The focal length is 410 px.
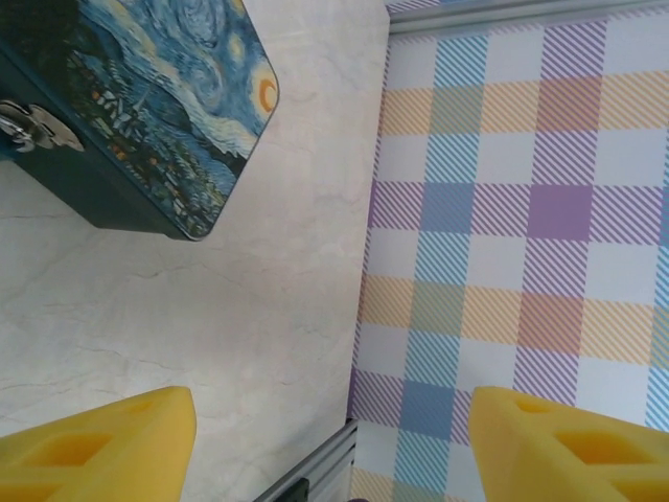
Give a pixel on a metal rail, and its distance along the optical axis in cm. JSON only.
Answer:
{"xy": [314, 471], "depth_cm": 57.5}

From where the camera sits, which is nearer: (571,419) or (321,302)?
(571,419)

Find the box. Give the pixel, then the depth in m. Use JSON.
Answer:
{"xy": [146, 105], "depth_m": 0.178}

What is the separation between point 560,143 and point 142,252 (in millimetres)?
654

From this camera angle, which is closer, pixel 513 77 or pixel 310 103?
pixel 310 103

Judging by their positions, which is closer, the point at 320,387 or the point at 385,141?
the point at 320,387

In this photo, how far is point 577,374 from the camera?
622mm

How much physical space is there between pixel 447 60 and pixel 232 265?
0.602 m

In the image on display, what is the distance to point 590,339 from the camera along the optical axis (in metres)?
0.618

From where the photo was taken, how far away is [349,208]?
2.030 feet

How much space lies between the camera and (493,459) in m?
0.081

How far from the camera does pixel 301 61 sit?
1.468 ft

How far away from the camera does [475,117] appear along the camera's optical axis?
0.714 meters

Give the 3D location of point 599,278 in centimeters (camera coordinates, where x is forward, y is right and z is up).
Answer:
(62.1, 41.4, -4.0)

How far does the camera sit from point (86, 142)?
159 millimetres

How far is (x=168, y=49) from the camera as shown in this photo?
0.607 ft

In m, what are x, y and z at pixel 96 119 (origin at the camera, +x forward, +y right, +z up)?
(0.157, -0.090, 0.051)

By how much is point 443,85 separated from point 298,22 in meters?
0.395

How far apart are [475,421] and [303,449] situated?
0.505 metres
